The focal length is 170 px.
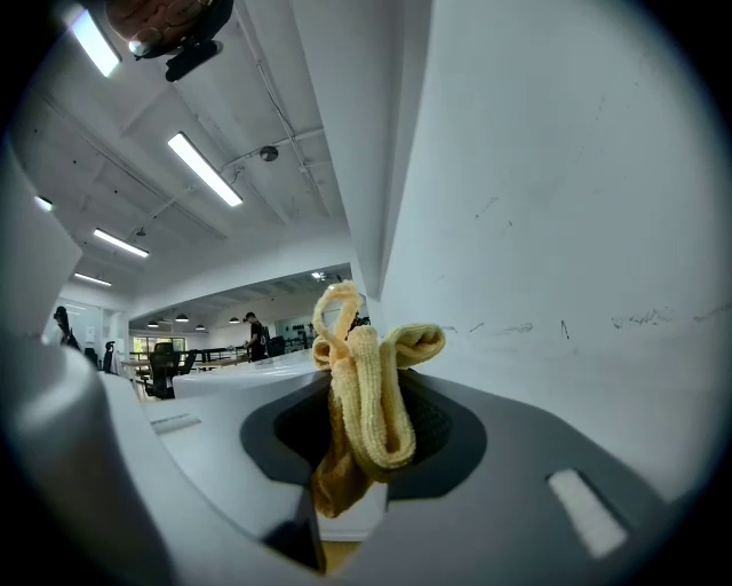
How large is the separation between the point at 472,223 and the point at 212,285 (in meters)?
4.316

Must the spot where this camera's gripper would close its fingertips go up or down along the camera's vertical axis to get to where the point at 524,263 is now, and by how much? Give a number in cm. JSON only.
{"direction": "up", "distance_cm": 7.4}

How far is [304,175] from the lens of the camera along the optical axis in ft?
7.193

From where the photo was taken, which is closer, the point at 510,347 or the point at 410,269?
the point at 510,347

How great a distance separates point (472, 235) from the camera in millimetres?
193

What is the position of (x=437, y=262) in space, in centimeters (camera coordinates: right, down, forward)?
(13.7, -4.7, 31.8)

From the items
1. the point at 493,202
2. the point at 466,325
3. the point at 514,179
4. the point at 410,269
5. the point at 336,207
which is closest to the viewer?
the point at 514,179

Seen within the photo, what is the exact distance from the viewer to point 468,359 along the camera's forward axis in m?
0.250

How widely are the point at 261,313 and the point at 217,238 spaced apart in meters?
2.365

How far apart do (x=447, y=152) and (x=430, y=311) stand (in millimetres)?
329

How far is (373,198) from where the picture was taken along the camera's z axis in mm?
630

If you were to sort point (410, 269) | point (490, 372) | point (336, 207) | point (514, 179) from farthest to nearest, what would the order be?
point (336, 207)
point (410, 269)
point (490, 372)
point (514, 179)

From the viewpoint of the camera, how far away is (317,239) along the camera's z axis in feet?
9.787

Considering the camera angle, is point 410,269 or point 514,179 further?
point 410,269

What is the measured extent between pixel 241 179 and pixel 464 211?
293.9cm

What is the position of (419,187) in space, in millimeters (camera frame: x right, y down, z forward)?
(107, -201, 313)

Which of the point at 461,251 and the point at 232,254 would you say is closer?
the point at 461,251

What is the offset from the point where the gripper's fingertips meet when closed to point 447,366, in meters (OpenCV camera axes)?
(0.186, 0.122, 0.233)

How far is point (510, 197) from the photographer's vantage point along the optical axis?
0.120 meters

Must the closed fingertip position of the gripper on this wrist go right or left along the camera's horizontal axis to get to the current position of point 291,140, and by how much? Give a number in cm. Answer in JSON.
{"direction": "left", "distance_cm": 80.2}

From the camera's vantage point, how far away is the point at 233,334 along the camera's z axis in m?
4.066

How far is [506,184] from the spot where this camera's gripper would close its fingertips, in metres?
0.201

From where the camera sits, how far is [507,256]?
0.144 metres

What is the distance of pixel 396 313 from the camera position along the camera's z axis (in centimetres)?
100.5

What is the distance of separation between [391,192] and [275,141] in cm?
199.7

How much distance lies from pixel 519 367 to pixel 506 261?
11.4cm

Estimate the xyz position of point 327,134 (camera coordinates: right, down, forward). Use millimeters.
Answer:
(-97, -384, 347)
